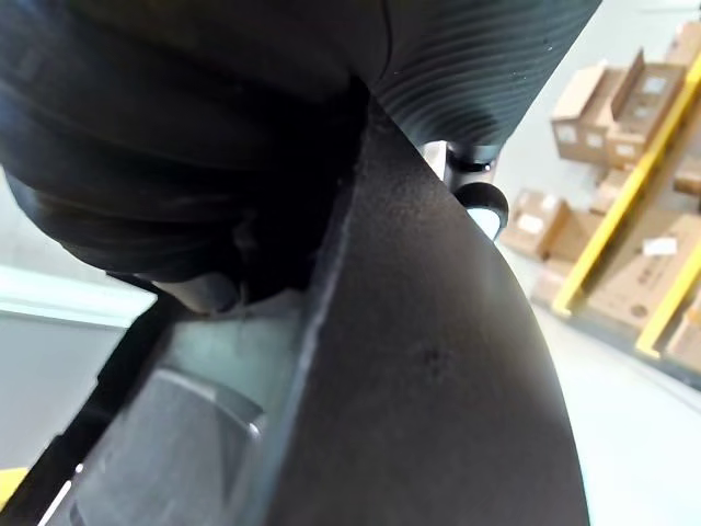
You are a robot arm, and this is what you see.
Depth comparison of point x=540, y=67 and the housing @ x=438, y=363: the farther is point x=540, y=67.
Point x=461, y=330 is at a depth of 7 cm.
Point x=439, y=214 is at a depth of 8 cm.
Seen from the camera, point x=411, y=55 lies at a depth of 8 cm.
